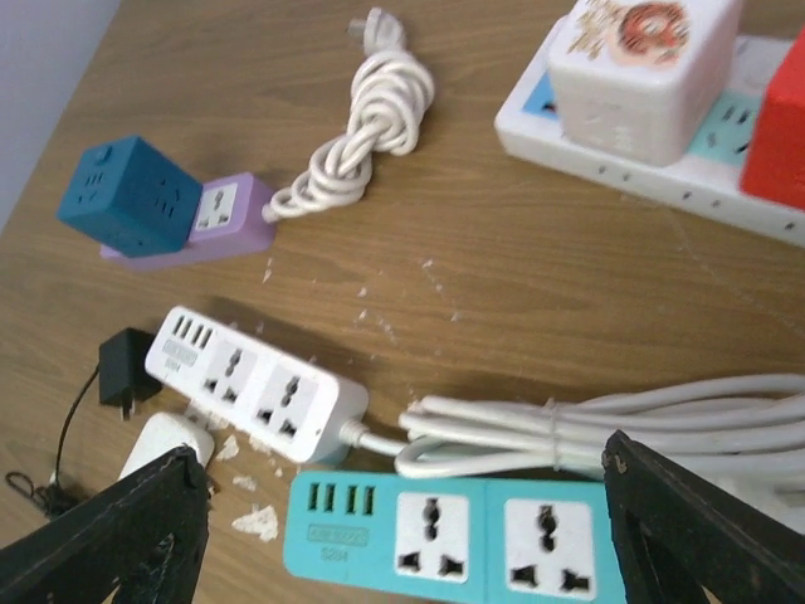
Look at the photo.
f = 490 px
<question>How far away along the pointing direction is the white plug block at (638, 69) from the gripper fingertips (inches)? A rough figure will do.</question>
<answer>Only counting the approach direction, the white plug block at (638, 69) is forward of the fingertip plane by 5 inches.</answer>
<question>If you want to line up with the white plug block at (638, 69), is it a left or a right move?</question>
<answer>To bring the tool in line with the white plug block at (638, 69), nudge it right.</answer>
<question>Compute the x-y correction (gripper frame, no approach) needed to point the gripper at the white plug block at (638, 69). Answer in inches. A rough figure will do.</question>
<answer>The in-plane displacement from the gripper axis to the white plug block at (638, 69) amounts to 3 inches right and 3 inches up.</answer>
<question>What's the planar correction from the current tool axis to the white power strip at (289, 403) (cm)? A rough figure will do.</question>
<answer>The in-plane displacement from the gripper axis to the white power strip at (289, 403) amounts to 6 centimeters left and 9 centimeters down.</answer>
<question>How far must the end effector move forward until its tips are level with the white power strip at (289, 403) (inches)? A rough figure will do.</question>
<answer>Measured along the approach axis, the fingertips are short of the white power strip at (289, 403) by 6 inches.</answer>
